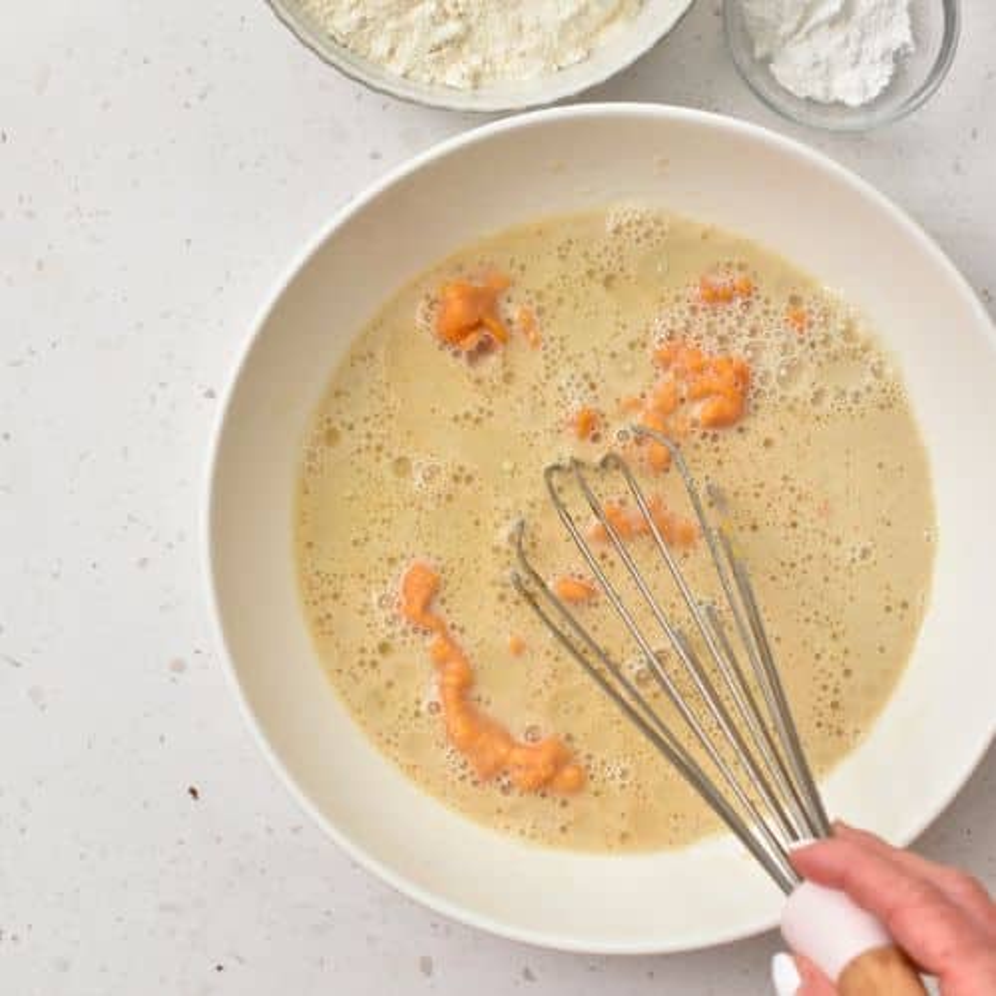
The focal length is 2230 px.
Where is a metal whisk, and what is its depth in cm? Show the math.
Location: (740, 718)
Edge pixels: (572, 463), (795, 885)
Size in the image = √((795 - 572)² + (885 - 463)²) = 477 px
Actual size ≈ 14.0 cm
Depth = focal length × actual size / size in the image = 2230 × 14.0 / 477 = 65.5 cm
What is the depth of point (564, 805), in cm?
68.4
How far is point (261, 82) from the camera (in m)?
0.692
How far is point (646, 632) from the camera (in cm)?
68.1
